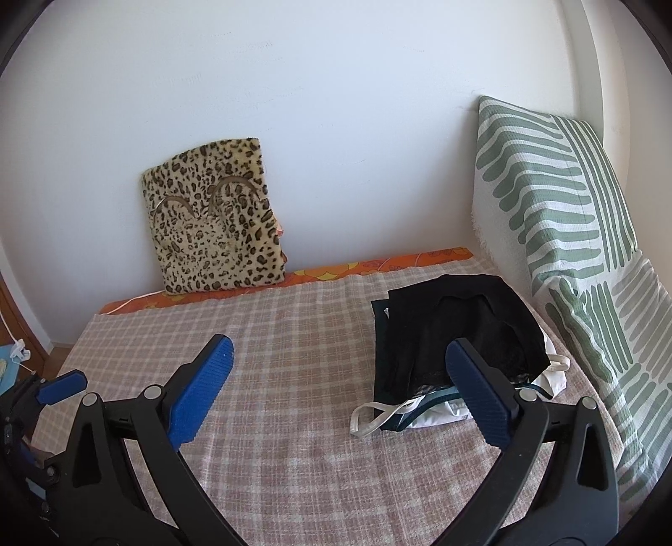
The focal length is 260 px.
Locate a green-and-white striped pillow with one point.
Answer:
(566, 234)

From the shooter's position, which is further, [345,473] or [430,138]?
[430,138]

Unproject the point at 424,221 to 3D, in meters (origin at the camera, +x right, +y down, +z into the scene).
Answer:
(0.261, -0.134, 0.746)

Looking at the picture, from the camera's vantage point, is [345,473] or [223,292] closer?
[345,473]

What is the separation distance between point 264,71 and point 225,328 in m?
0.619

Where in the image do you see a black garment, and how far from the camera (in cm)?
(457,323), 33.9 cm

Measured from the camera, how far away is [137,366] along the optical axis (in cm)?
41.9

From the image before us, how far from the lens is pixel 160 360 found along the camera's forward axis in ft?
1.424

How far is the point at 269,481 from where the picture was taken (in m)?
0.240

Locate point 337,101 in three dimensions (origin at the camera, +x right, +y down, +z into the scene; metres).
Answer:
(-0.002, -0.413, 0.562)

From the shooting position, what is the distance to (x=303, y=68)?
506 millimetres

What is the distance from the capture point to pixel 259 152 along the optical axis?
0.569m

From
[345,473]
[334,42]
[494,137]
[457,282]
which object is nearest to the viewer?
[345,473]

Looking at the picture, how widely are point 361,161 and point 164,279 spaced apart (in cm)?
65.0

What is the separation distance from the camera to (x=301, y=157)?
2.032ft

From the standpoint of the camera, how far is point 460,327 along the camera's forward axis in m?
0.332

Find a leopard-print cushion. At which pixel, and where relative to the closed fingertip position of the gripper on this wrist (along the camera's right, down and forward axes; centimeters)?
[216,219], offset (-31.1, -15.8, 47.8)

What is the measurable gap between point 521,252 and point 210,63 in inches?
36.47

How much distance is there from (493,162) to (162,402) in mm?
800

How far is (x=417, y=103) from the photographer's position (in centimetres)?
58.3
